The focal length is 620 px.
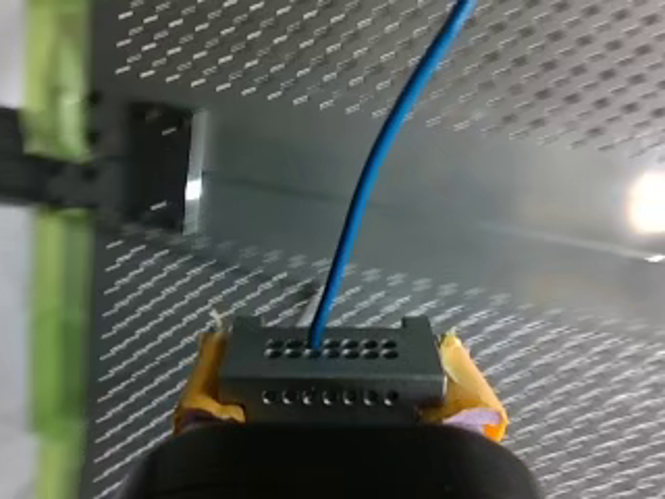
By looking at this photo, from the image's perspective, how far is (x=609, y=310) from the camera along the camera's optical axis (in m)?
0.473

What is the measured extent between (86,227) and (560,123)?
377 millimetres

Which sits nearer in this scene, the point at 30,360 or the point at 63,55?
the point at 63,55

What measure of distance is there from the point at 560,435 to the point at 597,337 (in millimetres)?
85

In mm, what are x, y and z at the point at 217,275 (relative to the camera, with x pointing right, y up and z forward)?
(-94, -21, 509)

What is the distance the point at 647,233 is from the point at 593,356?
100mm

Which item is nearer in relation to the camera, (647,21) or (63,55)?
(647,21)

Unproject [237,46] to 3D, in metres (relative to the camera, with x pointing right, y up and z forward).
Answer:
(-0.071, 0.151, 0.471)

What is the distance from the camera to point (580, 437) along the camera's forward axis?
0.494 m

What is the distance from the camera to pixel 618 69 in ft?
1.450

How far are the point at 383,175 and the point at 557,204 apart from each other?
12.9 cm

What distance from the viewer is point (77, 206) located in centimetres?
51.1

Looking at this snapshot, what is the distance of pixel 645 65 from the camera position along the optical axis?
439 millimetres

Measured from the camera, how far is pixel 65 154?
503 mm

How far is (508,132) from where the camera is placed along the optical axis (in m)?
0.459

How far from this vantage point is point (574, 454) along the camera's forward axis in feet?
1.632

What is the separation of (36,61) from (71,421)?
0.306 meters

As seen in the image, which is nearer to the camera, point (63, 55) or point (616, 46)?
point (616, 46)

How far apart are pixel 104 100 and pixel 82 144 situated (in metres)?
0.040

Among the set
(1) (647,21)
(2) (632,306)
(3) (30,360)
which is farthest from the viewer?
(3) (30,360)

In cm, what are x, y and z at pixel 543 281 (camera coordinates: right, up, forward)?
(15.9, -2.4, 47.5)

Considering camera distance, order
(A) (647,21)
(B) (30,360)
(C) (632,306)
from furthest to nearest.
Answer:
(B) (30,360) > (C) (632,306) > (A) (647,21)

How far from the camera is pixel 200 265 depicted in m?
0.508
